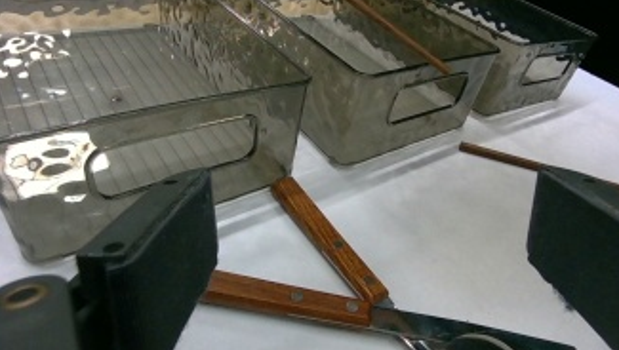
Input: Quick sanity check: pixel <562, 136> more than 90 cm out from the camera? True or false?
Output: false
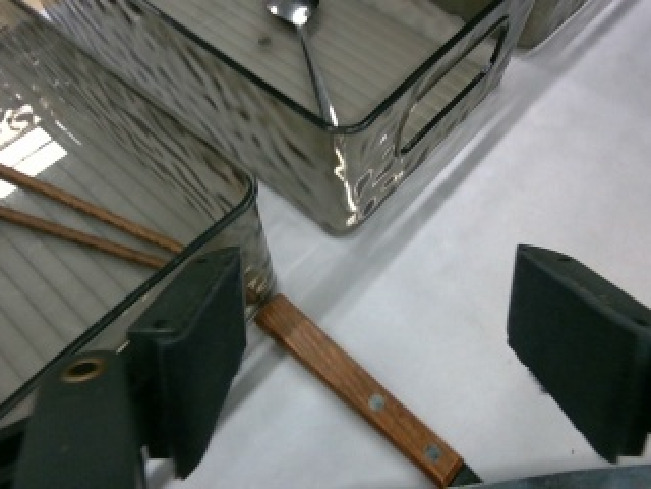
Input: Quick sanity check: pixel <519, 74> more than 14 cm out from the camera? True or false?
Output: true
